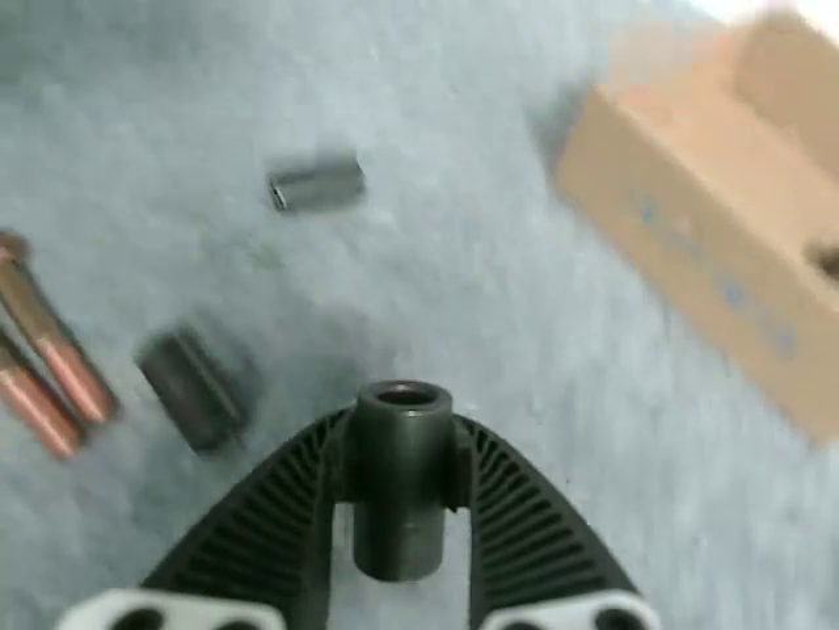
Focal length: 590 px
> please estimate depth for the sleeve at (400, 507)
4.3 in
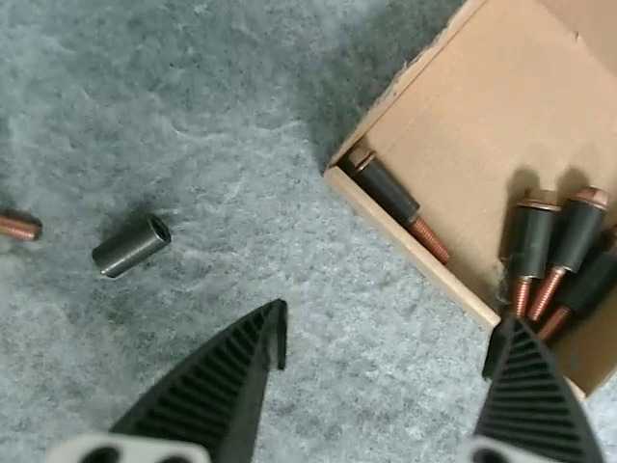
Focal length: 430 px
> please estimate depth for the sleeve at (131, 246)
8.3 in
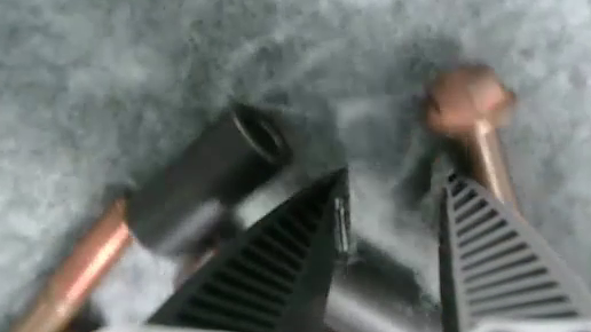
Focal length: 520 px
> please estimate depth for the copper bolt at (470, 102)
4.3 in
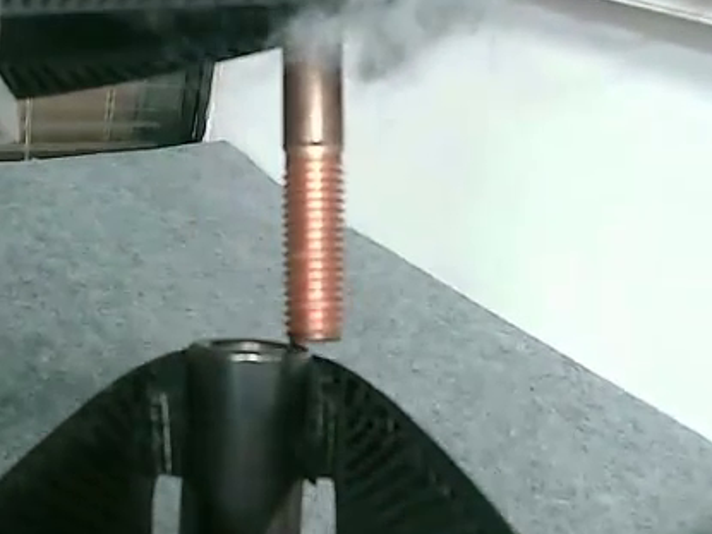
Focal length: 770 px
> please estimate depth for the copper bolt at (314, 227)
5.0 in
